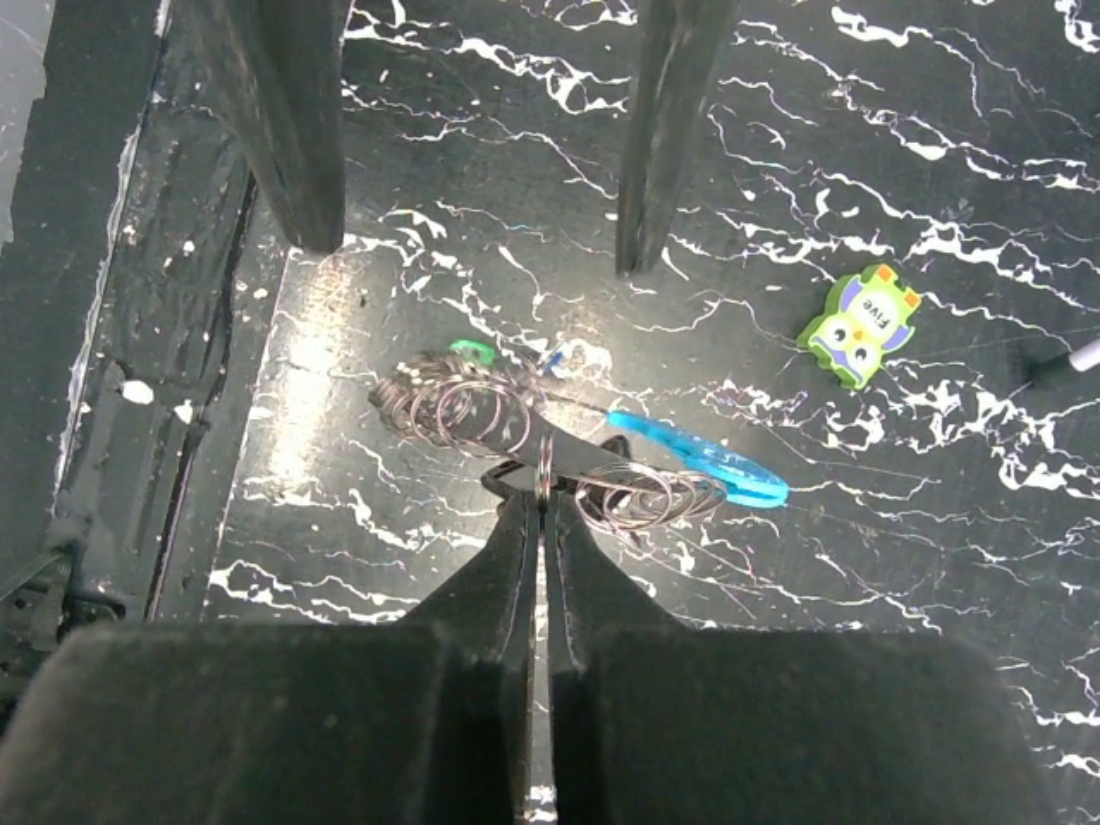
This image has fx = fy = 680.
### Do you know how wide the lumpy green toy at (861, 327) is?
0.07 m

